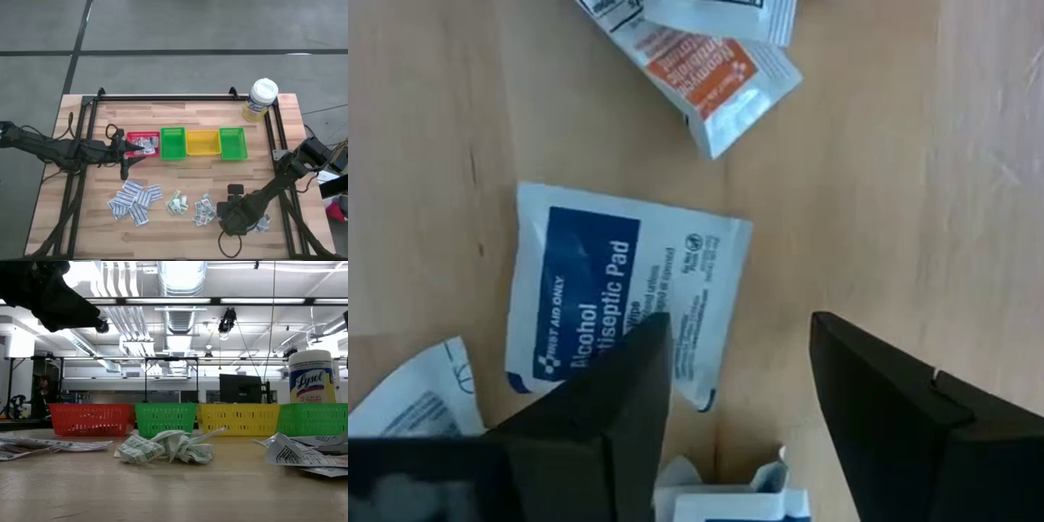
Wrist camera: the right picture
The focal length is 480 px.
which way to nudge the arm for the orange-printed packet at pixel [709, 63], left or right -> Left, I think.
